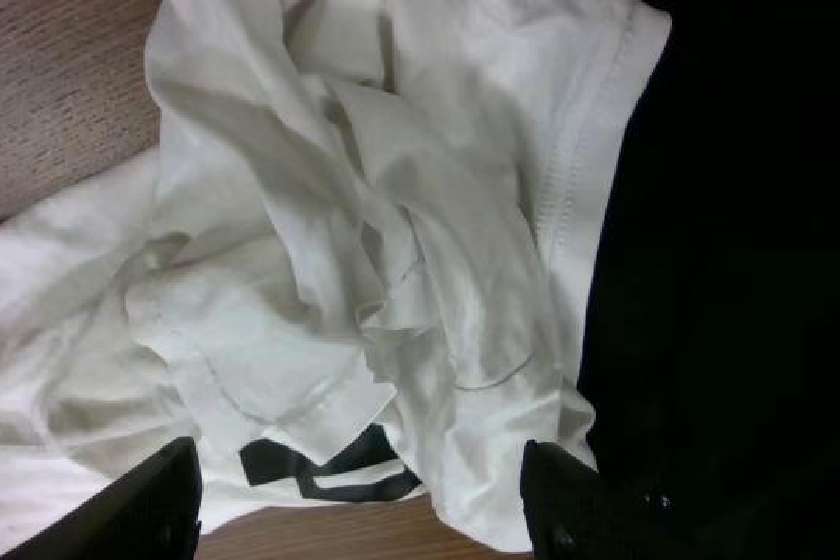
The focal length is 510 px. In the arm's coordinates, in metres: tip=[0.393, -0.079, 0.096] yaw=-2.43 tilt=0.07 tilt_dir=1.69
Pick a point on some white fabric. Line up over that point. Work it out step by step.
White fabric: pixel (98, 313)
Spot straight below the gripper: (382, 274)
Gap right in the image ≈ -0.113 m
Gap up in the image ≈ -0.030 m
Image right, in the arm's axes = (cos(yaw), sin(yaw)) = (cos(-2.43), sin(-2.43)) = (-0.757, -0.653)
Image up, in the arm's axes = (-sin(yaw), cos(yaw)) = (0.653, -0.757)
Move = gap right * image right + gap up * image up = -0.113 * (-0.757, -0.653) + (-0.030) * (0.653, -0.757) = (0.066, 0.096) m
Goal = tip + move = (0.393, -0.079) + (0.066, 0.096) = (0.459, 0.017) m
Length of the move = sqrt(0.066^2 + 0.096^2) = 0.116 m
Lined up to begin with (within 0.02 m)? 0.116 >= 0.02, so no
